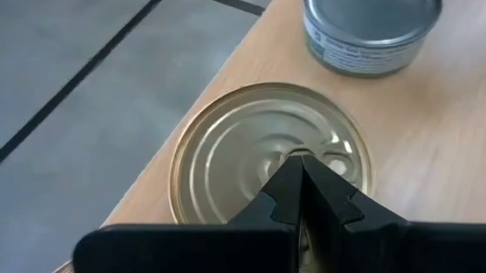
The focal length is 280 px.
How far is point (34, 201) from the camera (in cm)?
121.3
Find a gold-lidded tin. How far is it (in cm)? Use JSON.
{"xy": [258, 149], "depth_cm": 12.1}
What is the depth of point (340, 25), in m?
0.17
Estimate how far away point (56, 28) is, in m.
1.69
